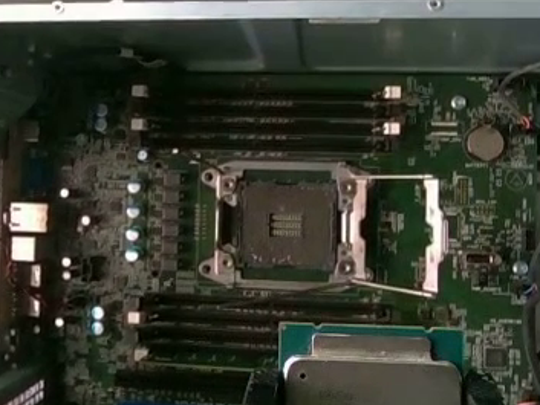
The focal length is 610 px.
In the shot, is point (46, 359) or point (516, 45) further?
point (46, 359)

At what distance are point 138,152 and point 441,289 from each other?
19.6cm

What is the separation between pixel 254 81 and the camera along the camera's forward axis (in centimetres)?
36.2

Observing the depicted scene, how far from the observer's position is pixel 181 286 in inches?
14.55

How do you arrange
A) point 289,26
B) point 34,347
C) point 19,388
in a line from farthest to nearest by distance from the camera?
point 34,347 > point 19,388 > point 289,26

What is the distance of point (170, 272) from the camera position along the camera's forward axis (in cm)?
37.0

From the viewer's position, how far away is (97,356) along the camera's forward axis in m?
0.375

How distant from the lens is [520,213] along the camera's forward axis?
0.353 m

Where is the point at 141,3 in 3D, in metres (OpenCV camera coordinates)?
(-0.047, -0.073, 0.217)

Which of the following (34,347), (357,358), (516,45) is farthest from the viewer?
(34,347)

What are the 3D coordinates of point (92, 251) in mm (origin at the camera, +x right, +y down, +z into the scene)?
(-110, 30, 373)

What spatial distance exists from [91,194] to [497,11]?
259 mm

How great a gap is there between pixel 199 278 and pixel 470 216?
0.163 metres

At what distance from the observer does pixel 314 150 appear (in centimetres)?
36.0

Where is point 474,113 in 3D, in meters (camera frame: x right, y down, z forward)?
(0.119, -0.052, 0.353)

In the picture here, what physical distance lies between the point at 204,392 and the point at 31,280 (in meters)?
0.124

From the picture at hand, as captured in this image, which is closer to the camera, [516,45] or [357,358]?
[357,358]

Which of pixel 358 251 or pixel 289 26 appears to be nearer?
pixel 289 26

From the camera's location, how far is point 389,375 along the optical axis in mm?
148

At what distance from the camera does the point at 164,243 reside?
364mm

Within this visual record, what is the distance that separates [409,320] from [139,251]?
16.4cm

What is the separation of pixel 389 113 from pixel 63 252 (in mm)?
213

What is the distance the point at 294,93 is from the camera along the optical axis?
360mm
